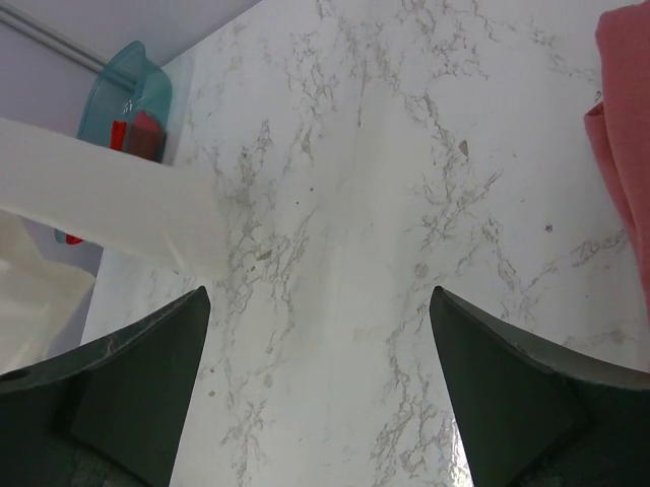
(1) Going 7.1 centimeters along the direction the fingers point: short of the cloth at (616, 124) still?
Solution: Yep.
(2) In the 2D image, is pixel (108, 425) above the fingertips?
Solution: Nope.
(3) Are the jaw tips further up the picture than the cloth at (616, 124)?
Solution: Nope.
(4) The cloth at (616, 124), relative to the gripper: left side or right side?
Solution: right
